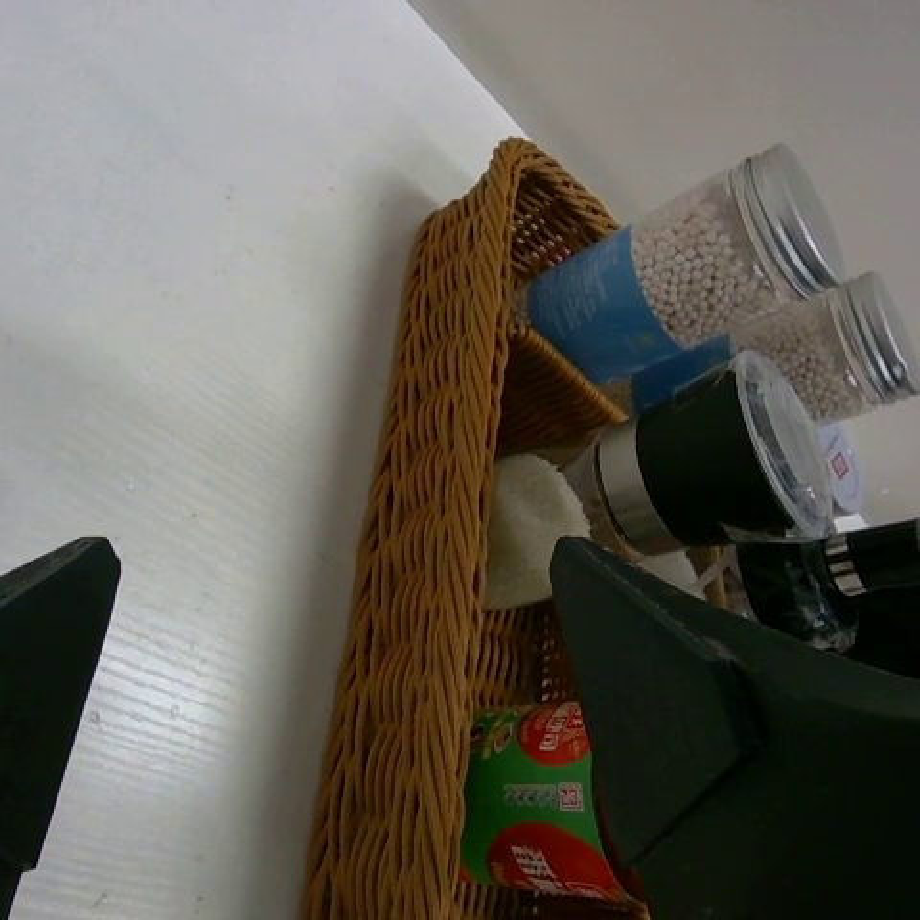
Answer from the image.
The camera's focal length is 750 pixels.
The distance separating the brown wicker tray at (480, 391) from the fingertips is 13.6 centimeters.
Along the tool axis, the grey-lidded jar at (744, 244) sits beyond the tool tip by 15.0 centimeters.
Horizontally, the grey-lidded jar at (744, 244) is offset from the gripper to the right.
